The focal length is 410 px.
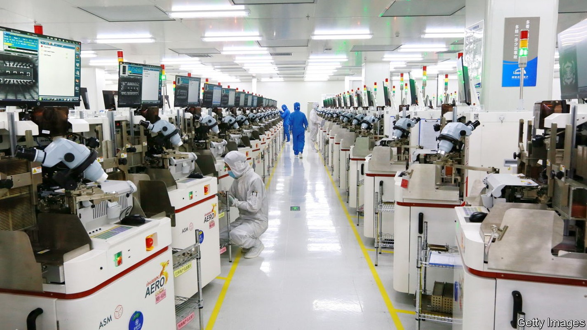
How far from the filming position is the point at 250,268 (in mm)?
5035

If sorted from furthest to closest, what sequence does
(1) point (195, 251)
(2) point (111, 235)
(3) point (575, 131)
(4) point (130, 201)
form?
(1) point (195, 251) → (4) point (130, 201) → (2) point (111, 235) → (3) point (575, 131)

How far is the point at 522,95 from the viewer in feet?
13.0

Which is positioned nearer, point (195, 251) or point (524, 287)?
point (524, 287)

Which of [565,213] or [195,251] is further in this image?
[195,251]

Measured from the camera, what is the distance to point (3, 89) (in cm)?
217

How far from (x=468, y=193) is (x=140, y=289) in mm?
2740

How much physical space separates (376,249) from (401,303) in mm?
964

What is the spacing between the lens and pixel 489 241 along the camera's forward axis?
2238 mm

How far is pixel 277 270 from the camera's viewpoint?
497 centimetres

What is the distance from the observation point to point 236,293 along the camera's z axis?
172 inches

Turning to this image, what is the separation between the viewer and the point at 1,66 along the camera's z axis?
216cm

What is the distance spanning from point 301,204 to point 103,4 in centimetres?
491

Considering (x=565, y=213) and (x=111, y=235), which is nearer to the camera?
(x=565, y=213)

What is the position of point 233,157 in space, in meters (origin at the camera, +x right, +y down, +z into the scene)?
(-0.75, -0.09, 5.14)

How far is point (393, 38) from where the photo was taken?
980 centimetres

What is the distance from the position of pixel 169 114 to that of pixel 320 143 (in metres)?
13.1

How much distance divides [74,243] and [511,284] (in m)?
2.44

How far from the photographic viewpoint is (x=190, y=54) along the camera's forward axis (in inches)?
498

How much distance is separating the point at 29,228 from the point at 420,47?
10912 mm

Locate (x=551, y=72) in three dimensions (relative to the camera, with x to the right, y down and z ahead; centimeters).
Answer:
(289, -104, 461)

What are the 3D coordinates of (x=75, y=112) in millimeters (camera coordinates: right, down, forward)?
(-1853, -445, 3506)

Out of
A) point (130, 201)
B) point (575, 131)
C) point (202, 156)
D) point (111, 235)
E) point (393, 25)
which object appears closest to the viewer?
point (575, 131)
